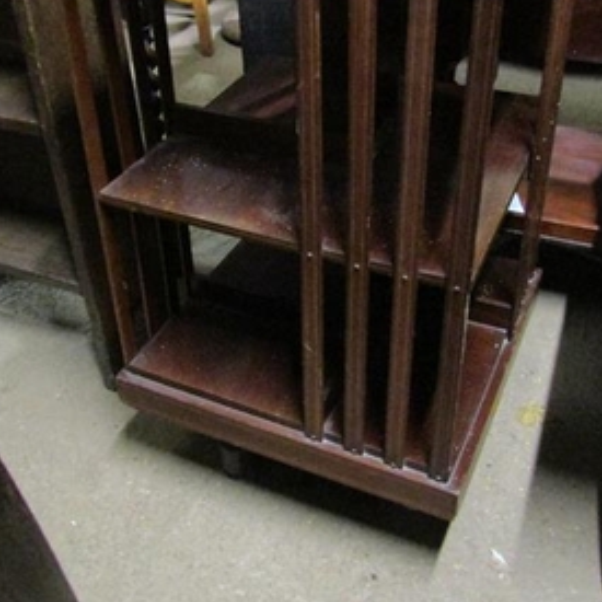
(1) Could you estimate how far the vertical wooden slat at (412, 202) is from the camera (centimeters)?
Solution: 112.0 centimeters.
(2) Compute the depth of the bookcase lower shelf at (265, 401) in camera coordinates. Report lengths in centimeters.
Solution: 139.9 centimeters.
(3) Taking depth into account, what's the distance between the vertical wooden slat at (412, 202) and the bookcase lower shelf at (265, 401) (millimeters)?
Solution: 419 millimeters.
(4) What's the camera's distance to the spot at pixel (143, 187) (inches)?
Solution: 52.8 inches.
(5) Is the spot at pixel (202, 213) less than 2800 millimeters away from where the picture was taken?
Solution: Yep.
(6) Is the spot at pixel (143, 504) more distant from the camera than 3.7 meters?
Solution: Nope.
